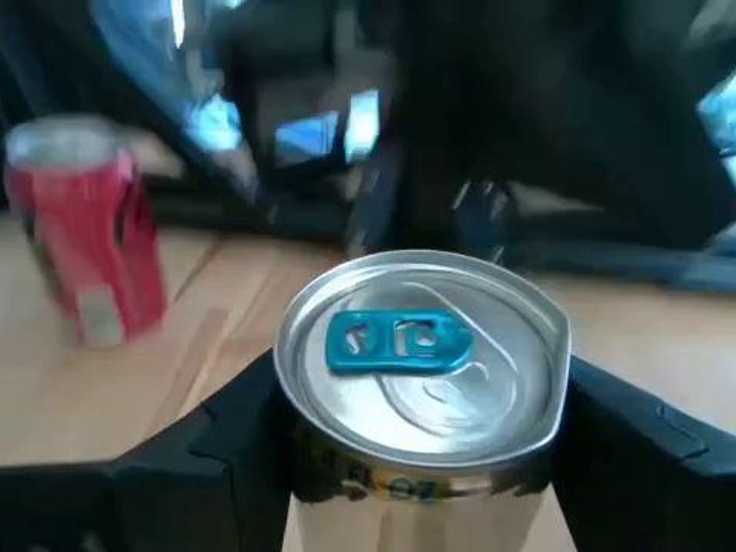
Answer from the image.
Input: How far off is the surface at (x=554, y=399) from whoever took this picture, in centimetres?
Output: Somewhere near 7.8cm.
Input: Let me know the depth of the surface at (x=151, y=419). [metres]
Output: 0.274m, roughly.
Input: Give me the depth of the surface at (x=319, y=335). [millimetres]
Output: Estimated at 88mm.
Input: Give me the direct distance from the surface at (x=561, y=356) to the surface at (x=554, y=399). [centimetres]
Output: Roughly 0.8cm.
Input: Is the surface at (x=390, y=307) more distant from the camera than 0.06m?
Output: yes
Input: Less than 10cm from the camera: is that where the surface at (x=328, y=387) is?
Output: yes
